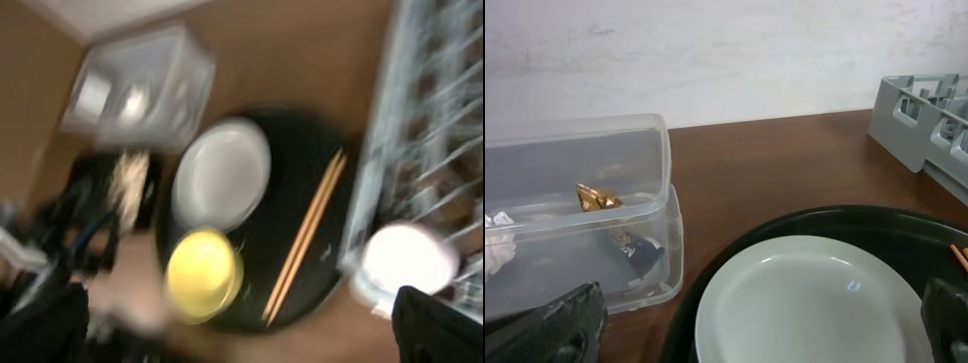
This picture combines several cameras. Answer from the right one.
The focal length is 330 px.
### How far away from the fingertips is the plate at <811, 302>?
My estimate: 21.7 centimeters.

